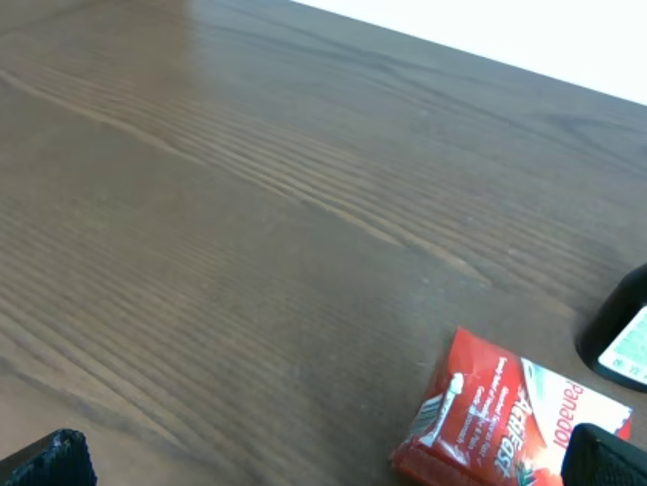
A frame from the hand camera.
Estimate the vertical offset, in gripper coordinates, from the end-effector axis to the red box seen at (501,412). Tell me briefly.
The gripper should go 7.5 centimeters down.

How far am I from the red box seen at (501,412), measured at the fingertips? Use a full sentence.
From the end effector fingertips to the red box seen at (501,412) it is 14.7 centimeters.

